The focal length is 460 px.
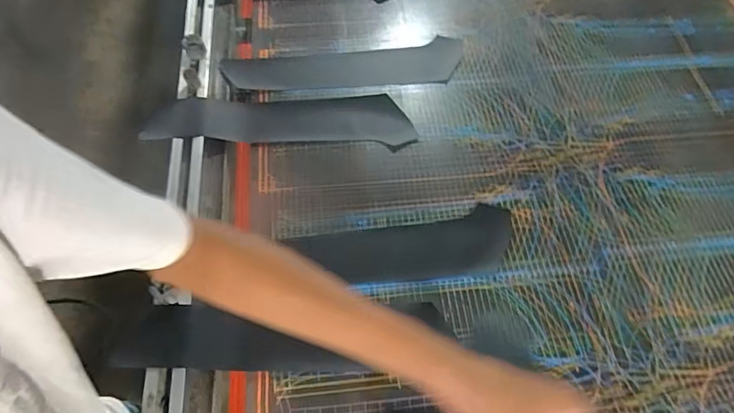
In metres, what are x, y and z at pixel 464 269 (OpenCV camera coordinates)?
(0.148, 0.095, 0.701)

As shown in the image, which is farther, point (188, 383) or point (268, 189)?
point (268, 189)

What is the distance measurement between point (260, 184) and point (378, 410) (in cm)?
38.8

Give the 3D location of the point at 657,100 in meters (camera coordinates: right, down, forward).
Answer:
(0.581, -0.212, 0.921)

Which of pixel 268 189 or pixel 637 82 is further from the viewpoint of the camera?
pixel 637 82

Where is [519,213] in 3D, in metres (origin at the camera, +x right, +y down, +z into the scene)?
(0.251, 0.012, 0.760)

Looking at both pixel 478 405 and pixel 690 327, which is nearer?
pixel 478 405

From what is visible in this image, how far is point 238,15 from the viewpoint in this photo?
3.084 ft

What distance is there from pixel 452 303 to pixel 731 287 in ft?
1.438

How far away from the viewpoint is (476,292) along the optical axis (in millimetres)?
692

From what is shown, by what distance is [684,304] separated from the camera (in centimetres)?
69.3

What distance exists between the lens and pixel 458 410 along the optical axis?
0.338m

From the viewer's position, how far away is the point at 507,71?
3.078 ft

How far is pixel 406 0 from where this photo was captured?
998 millimetres

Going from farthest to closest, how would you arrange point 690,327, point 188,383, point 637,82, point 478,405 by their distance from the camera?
point 637,82 > point 690,327 > point 188,383 > point 478,405

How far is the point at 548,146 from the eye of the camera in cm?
83.8

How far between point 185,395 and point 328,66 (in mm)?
608

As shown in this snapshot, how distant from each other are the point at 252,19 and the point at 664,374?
0.947 metres

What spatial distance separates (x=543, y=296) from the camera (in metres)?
0.692

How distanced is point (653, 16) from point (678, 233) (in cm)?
62.1

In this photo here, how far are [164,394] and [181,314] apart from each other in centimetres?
10.2

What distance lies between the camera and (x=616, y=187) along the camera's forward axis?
803 millimetres

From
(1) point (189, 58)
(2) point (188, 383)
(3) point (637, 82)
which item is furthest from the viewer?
(3) point (637, 82)
